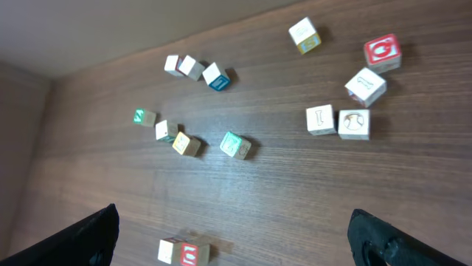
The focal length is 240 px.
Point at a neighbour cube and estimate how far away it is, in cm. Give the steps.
Position in the image: (382, 52)
Edge pixels: (378, 38), (388, 70)
Size in pixels = √((388 − 378)² + (70 − 38)²) = 34 px
Physical size ≈ 3.9 cm
Distance = focal length × physical size / size in pixels = 240 × 3.9 / 34 = 27.5 cm
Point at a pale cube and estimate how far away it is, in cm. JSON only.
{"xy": [355, 118], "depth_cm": 26.9}
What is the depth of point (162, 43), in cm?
54.3
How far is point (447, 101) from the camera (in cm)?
25.3
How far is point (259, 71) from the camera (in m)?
0.388
